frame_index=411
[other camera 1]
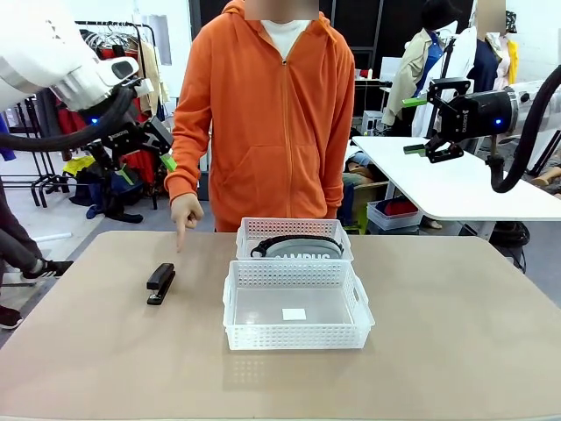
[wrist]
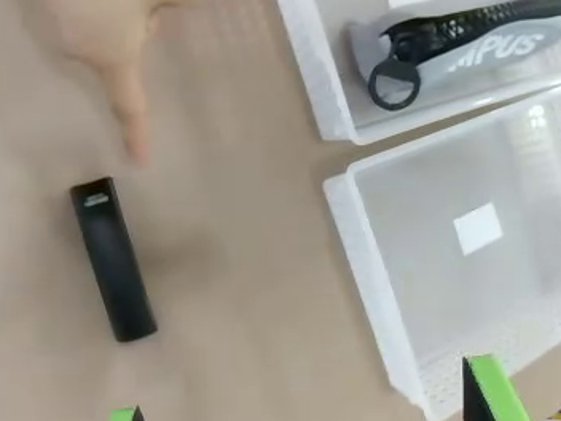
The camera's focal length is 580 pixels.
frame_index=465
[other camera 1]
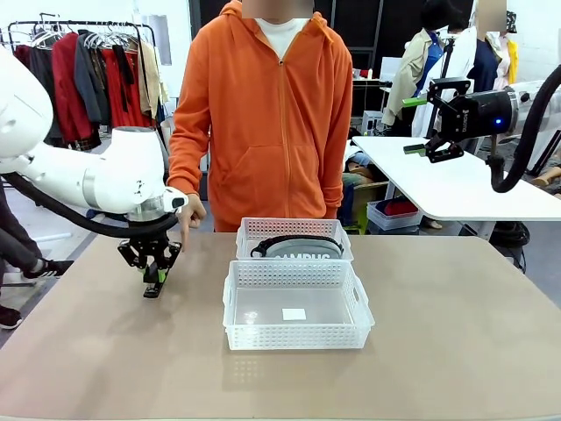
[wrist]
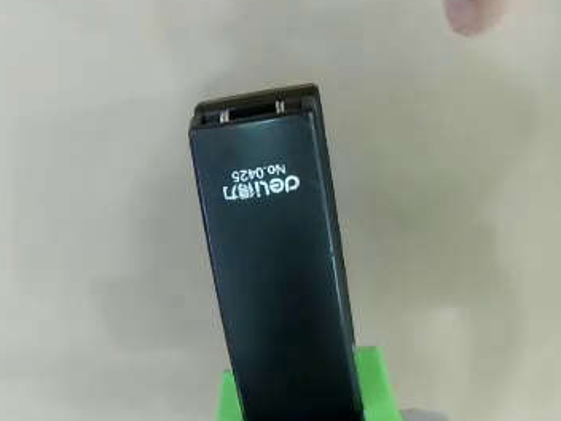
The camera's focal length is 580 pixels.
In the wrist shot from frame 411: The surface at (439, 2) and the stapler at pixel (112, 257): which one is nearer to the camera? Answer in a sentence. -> Of the two, the surface at (439, 2) and the stapler at pixel (112, 257), the one nearest the camera is the stapler at pixel (112, 257).
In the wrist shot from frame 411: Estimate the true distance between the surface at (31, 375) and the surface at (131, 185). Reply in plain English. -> Straight-line distance, the surface at (31, 375) to the surface at (131, 185): 0.163 m.
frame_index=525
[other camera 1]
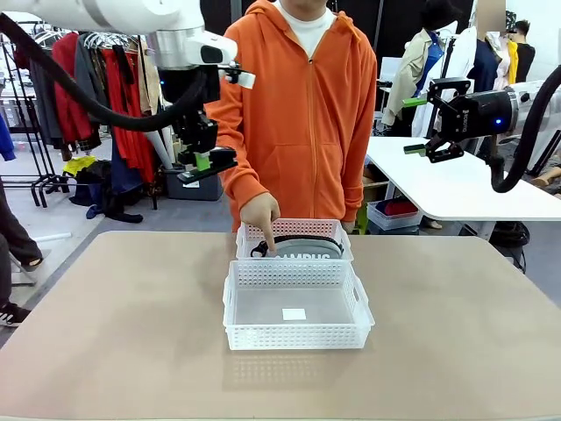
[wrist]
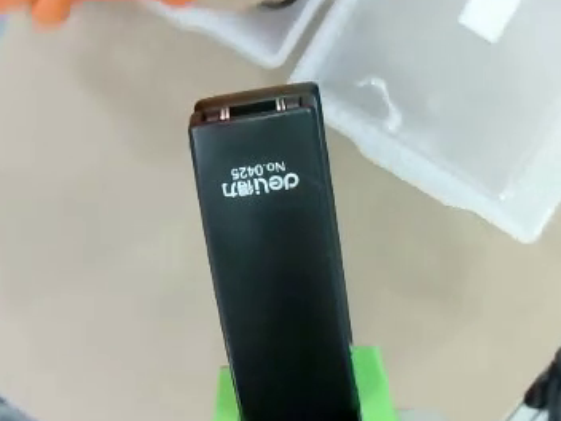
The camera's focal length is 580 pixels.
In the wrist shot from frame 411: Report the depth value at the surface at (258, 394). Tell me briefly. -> The depth of the surface at (258, 394) is 0.454 m.
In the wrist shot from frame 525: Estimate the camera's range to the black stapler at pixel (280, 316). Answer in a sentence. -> The distance between the lens and the black stapler at pixel (280, 316) is 0.120 m.
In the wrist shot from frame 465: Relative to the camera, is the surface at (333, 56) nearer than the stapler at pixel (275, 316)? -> no
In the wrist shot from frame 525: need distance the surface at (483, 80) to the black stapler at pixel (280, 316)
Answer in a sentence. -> The Euclidean distance from the surface at (483, 80) to the black stapler at pixel (280, 316) measures 0.387 m.
